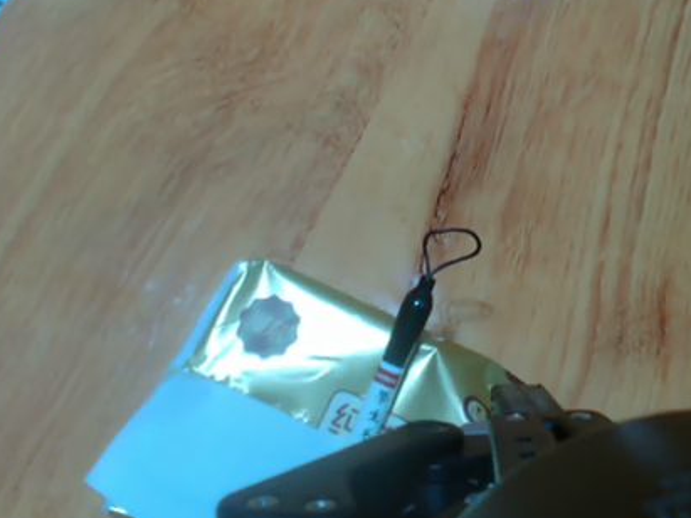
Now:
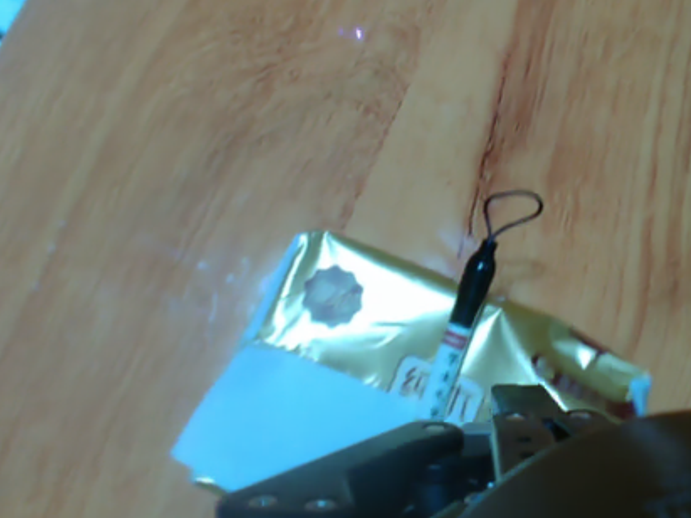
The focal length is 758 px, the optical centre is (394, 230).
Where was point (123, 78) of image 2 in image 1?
[83, 99]
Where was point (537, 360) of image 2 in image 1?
[468, 403]
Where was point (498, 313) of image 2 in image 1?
[434, 353]
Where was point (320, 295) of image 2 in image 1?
[255, 325]
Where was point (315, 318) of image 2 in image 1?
[248, 349]
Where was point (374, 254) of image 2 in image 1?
[315, 287]
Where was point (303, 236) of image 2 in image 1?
[243, 264]
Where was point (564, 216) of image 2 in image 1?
[515, 258]
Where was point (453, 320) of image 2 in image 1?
[386, 357]
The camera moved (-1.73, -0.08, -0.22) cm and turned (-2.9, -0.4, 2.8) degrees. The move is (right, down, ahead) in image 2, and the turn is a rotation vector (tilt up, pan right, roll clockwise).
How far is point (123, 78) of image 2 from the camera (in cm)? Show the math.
Same point in image 1: (83, 99)
Lens distortion: small
Corrected for the turn = (83, 99) rotated by (2.9, 0.4, -2.8) degrees = (79, 75)
Disparity in x = 79 - 123 = -44 px
Pixels from centre = 79 - 394 = -315 px
Depth = (focal length * move right - pixels from centre * move ahead) / disparity = (758 * (-1.73) - (-315) * (-0.22)) / (-44) = (-1311.34 - 69.3) / (-44) = -1380.64 / (-44) = 31.4 cm
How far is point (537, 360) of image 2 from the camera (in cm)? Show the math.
Same point in image 1: (468, 403)
Lens distortion: small
Corrected for the turn = (468, 403) rotated by (2.9, 0.4, -2.8) degrees = (480, 359)
Disparity in x = 480 - 537 = -57 px
Pixels from centre = 480 - 394 = 86 px
Depth = (focal length * move right - pixels from centre * move ahead) / disparity = (758 * (-1.73) - 86 * (-0.22)) / (-57) = (-1311.34 - (-18.92)) / (-57) = -1292.42 / (-57) = 22.7 cm
